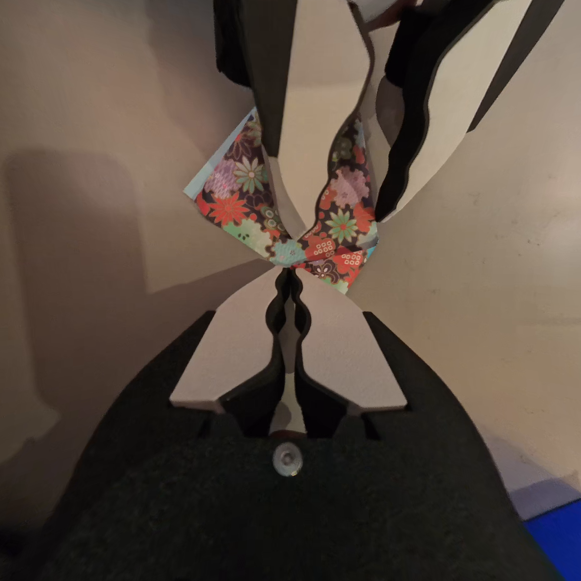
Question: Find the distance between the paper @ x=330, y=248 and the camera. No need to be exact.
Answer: about 15 cm

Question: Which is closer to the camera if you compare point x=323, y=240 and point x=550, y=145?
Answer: point x=323, y=240

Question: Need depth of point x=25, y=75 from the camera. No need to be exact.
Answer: about 11 cm

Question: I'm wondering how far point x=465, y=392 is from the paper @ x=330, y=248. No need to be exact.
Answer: about 16 cm

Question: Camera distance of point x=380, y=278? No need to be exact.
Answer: about 16 cm

